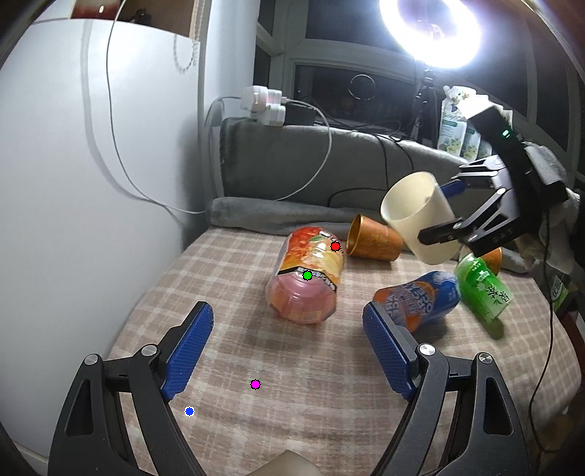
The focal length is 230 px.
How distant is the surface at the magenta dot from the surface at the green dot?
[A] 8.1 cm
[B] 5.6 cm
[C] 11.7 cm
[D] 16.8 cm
C
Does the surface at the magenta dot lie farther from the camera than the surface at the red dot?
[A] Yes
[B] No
B
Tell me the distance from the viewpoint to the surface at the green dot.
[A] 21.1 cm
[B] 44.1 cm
A
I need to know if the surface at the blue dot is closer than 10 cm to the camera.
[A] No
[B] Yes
A
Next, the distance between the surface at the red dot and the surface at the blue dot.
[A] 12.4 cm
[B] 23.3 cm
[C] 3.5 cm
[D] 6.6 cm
B
